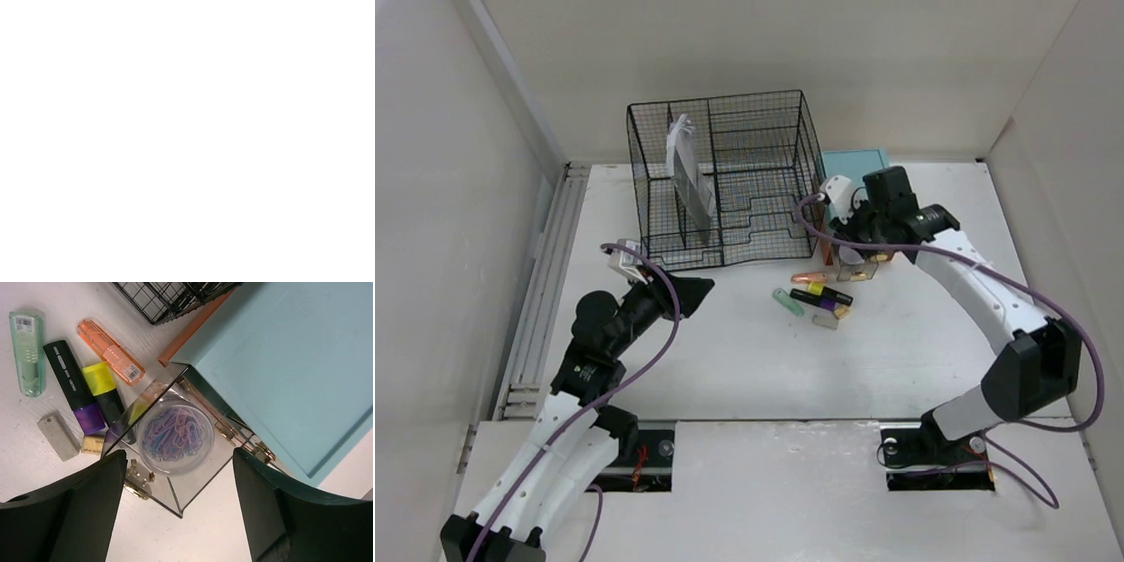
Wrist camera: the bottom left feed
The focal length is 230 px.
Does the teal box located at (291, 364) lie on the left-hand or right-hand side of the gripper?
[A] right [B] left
[A]
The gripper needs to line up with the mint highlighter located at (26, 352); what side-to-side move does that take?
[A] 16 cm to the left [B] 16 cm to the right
[A]
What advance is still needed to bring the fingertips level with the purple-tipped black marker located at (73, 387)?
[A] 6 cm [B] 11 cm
[B]
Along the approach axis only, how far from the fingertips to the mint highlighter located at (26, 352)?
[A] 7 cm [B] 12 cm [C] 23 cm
[B]
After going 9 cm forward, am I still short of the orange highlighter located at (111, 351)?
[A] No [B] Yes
[B]
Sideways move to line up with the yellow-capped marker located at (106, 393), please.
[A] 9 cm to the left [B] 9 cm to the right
[A]
